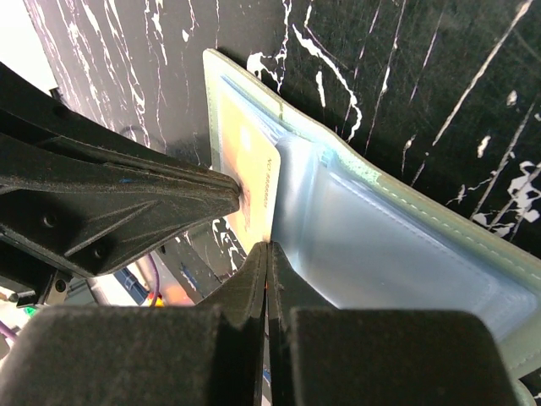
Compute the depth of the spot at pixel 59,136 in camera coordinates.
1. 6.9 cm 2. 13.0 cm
2
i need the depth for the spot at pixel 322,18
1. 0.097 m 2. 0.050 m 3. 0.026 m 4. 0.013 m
1
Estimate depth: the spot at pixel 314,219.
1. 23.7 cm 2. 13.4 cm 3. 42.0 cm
2
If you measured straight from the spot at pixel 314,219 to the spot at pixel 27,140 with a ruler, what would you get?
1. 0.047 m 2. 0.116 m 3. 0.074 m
2
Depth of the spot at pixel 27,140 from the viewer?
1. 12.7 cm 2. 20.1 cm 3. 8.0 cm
1
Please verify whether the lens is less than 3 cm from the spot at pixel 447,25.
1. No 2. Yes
1
